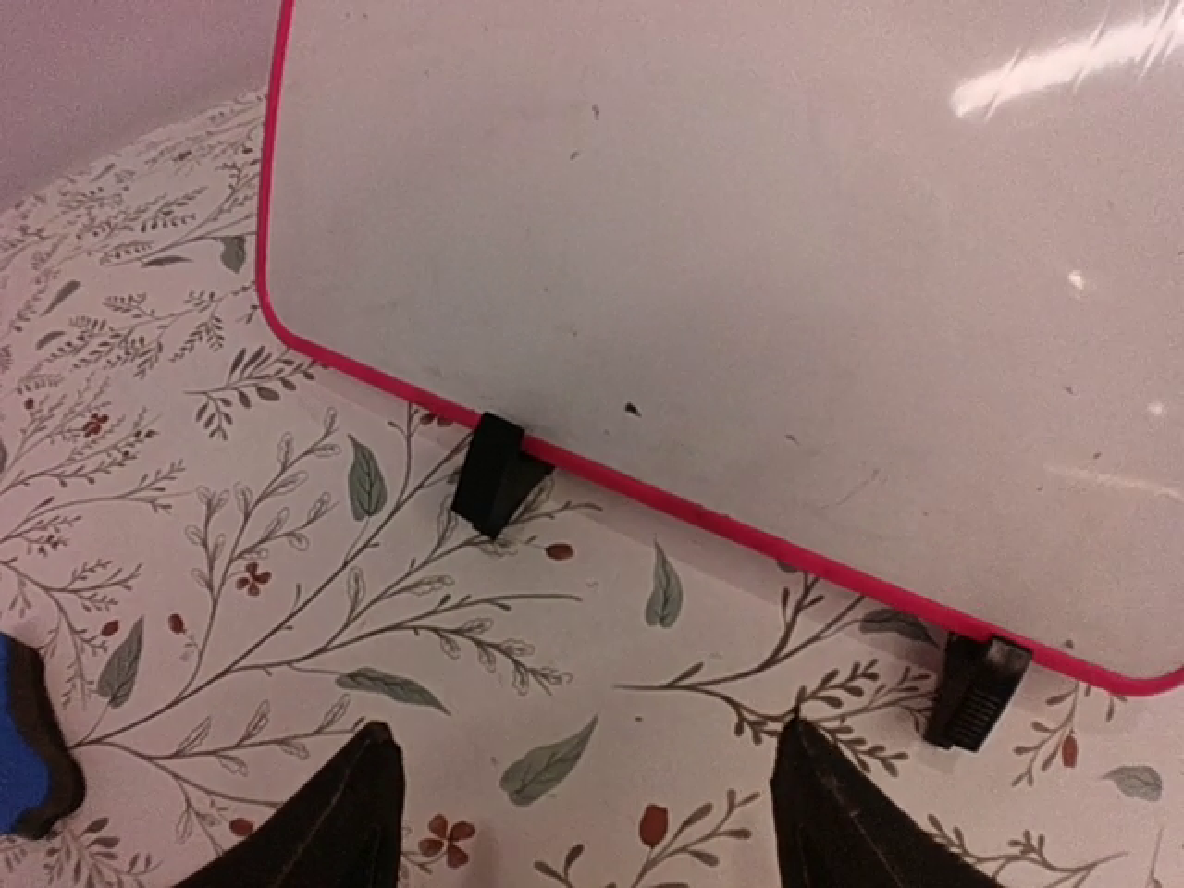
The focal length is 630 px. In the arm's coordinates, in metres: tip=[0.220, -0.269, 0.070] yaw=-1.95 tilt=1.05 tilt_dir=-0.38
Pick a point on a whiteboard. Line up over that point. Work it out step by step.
Whiteboard: pixel (827, 269)
Spot straight below the gripper: (591, 779)
Offset right in the picture: about 0.053 m
Offset up in the picture: about 0.093 m
Picture right, in the arm's axes = (cos(yaw), sin(yaw)) = (cos(-1.95), sin(-1.95)) = (-0.370, -0.929)
Picture up, in the arm's axes = (-sin(yaw), cos(yaw)) = (0.929, -0.370)
Move = offset right * picture right + offset up * picture up = 0.053 * (-0.370, -0.929) + 0.093 * (0.929, -0.370) = (0.067, -0.084) m
Goal = tip + move = (0.220, -0.269) + (0.067, -0.084) = (0.287, -0.353) m
Length of the move = sqrt(0.067^2 + (-0.084)^2) = 0.107 m
Lined up before the move (within 0.02 m)? 0.107 >= 0.02, so no
